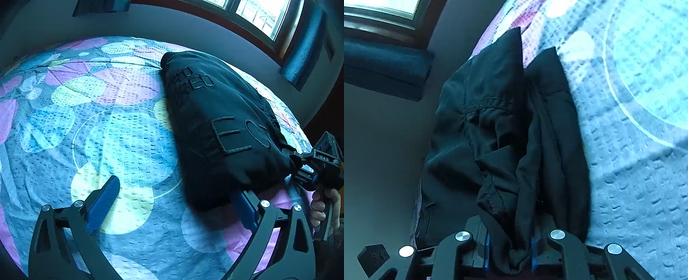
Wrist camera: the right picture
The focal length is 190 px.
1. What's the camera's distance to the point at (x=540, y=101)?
15.5 centimetres
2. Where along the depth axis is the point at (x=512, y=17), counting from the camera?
36.3 centimetres
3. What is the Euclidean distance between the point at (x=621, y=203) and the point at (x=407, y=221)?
143.0 centimetres
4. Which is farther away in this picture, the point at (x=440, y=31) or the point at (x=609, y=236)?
The point at (x=440, y=31)
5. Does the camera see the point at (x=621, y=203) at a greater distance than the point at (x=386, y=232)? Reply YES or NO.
NO
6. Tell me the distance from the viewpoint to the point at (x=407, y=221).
111.0 centimetres
